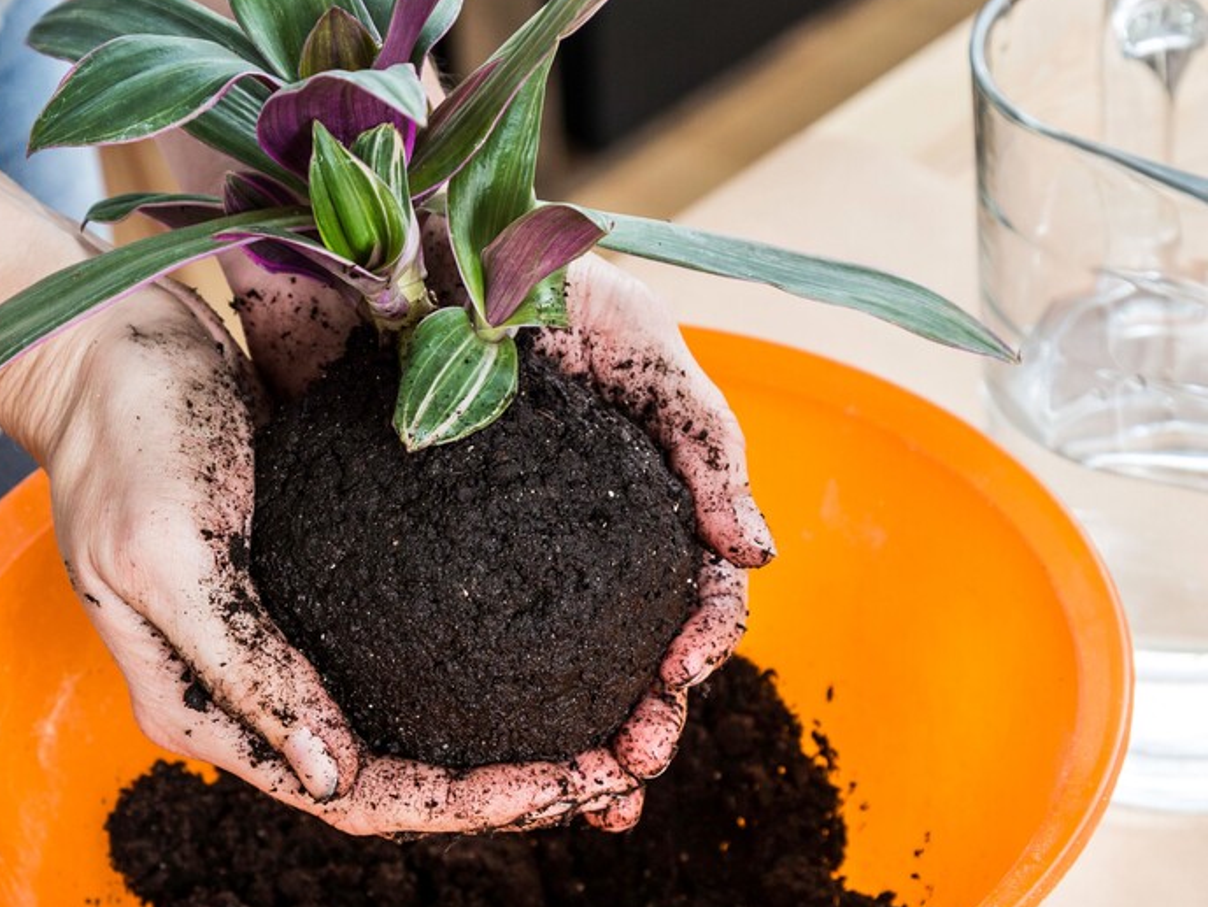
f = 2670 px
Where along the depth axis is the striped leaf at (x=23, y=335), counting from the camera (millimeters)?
Approximately 577 millimeters.

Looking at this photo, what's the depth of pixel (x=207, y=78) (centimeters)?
58.4 centimeters from the camera.

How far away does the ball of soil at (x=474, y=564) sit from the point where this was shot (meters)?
I'd say 0.640 meters.

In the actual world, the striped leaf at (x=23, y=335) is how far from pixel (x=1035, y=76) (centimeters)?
I get 39.1 centimeters.

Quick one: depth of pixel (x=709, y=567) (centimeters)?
Maybe 69.2 centimeters.

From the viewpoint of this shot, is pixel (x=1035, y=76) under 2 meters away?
Yes

